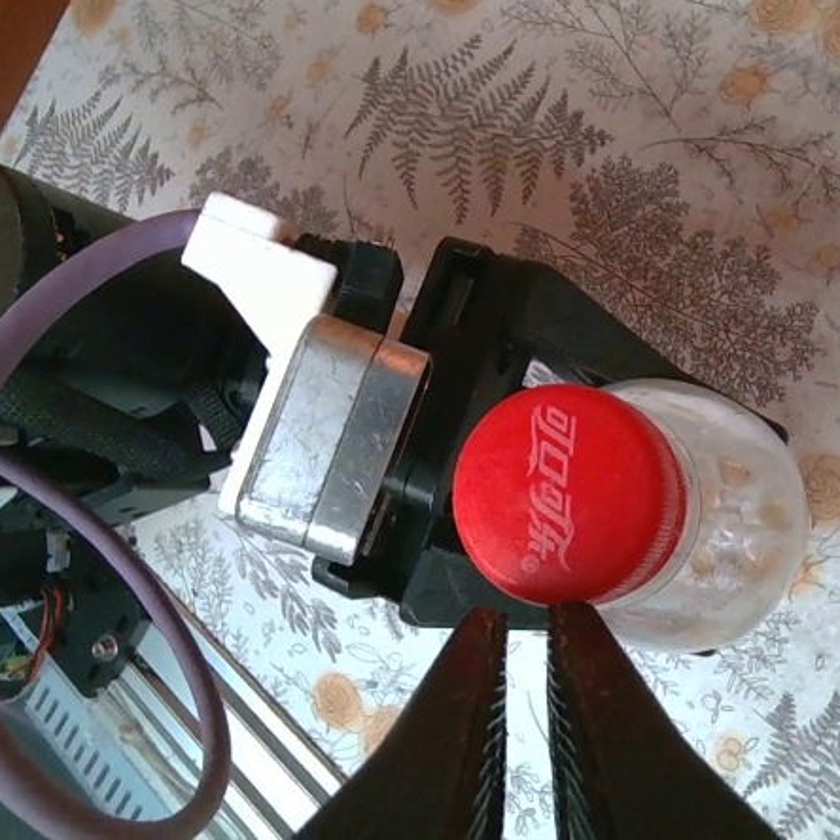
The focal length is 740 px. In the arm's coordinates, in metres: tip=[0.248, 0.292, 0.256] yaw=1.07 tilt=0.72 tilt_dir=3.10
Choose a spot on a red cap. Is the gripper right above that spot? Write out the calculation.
Red cap: at (566, 494)
Where the gripper would land: (731, 550)
Gap right in the image ≈ 0.006 m (measured parallel to the ground, though from here the point appears left of the landing spot)
Gap up in the image ≈ 0.019 m
Image right, in the arm's axes = (cos(yaw), sin(yaw)) = (cos(1.07), sin(1.07)) = (0.480, 0.877)
Image up, in the arm's axes = (-sin(yaw), cos(yaw)) = (-0.877, 0.480)
Move = gap right × image right + gap up × image up = 0.006 × (0.480, 0.877) + 0.019 × (-0.877, 0.480) = (-0.014, 0.014) m
Target = tip + move = (0.248, 0.292) + (-0.014, 0.014) = (0.234, 0.306) m
Length of the move = √((-0.014)² + 0.014²) = 0.01980 m
Lined up (within 0.02 m)? 0.01980 < 0.02, so yes
